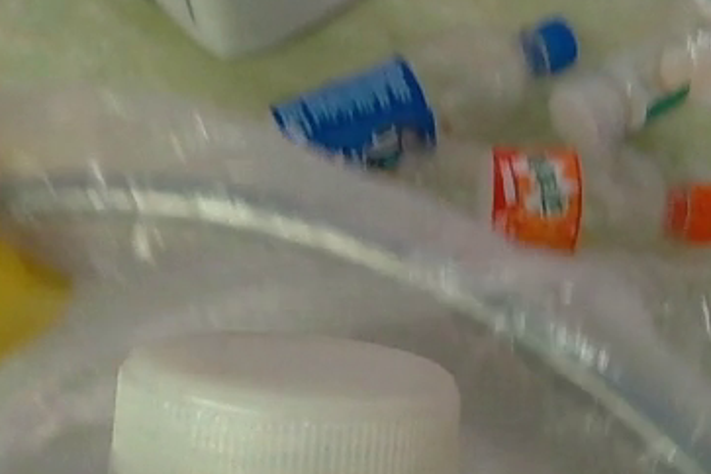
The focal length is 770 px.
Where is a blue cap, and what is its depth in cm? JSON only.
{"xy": [551, 46], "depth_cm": 41.4}
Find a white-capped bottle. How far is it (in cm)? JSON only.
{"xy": [284, 467], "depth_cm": 7.1}
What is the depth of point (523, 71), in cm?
45.4
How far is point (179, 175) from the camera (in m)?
0.128
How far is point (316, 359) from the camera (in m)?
0.086
